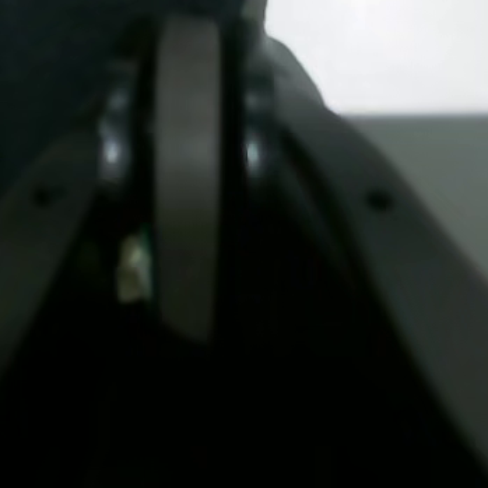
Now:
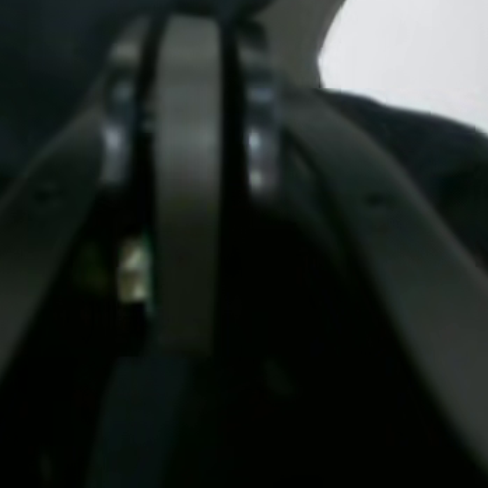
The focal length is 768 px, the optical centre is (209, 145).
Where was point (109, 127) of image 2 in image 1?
on the gripper
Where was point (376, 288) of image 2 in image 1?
on the gripper
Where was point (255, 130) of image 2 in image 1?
on the gripper
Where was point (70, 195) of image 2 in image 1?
on the gripper
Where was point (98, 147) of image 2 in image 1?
on the gripper
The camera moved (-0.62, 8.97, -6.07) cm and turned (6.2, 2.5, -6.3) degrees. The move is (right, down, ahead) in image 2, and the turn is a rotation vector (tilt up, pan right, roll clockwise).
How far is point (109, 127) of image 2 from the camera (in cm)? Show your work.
In image 1: it moves with the camera, so can't triangulate
Depth by eye: about 9.7 cm
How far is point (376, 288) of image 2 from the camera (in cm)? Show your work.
In image 1: it moves with the camera, so can't triangulate
Depth by eye: about 7.2 cm
